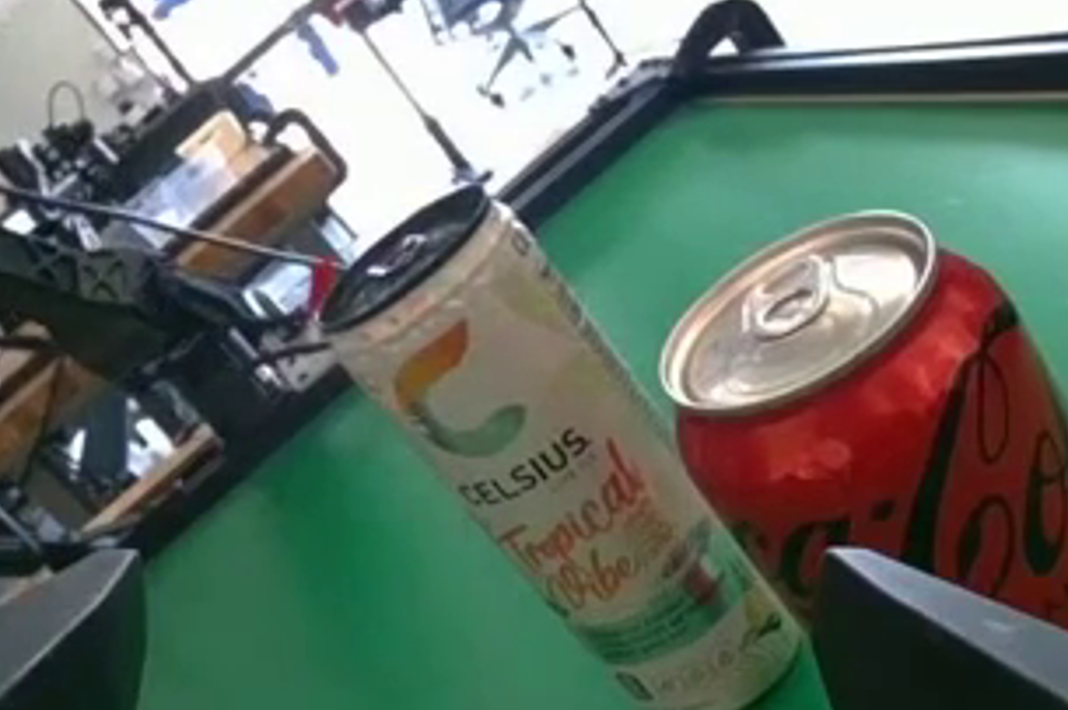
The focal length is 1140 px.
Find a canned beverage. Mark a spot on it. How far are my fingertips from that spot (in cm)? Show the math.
Where the fingertips would meet: at (516, 621), depth ≈ 10.9 cm
Canned beverage: at (463, 341), depth ≈ 26.9 cm
Forward = object depth - fingertip depth = 26.9 - 10.9 = 16.0 cm
Right of the fingertips ≈ 0.3 cm
Down from the fingertips ≈ -3.9 cm
Distance = sqrt(forward^2 + right^2 + down^2) = sqrt(16.0^2 + 0.3^2 + (-3.9)^2) = 16.5 cm
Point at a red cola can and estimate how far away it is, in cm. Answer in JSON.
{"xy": [884, 438], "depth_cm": 18.9}
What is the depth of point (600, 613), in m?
0.31
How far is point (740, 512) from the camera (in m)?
0.21
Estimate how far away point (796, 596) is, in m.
0.22
